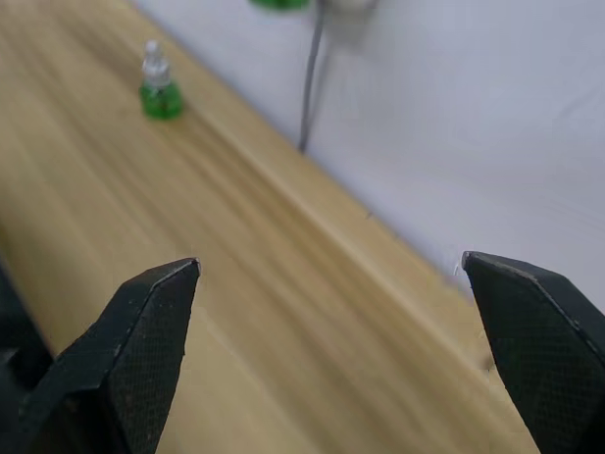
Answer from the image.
how far between the surface at (289, 247) and the surface at (124, 115)
0.229 meters
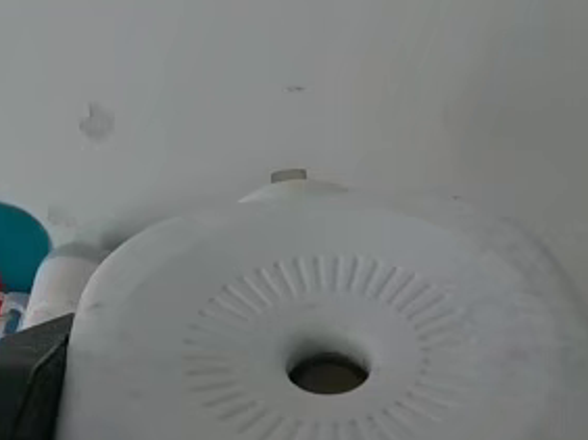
how far between the surface at (213, 343) and the surface at (351, 253)
0.020 meters
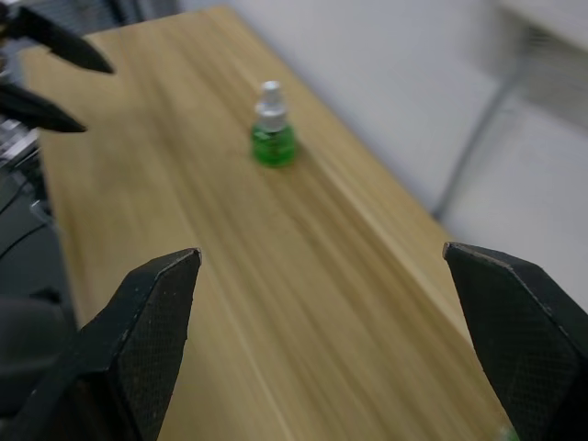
how far between the surface at (503, 396) and the surface at (282, 260)
0.230 meters
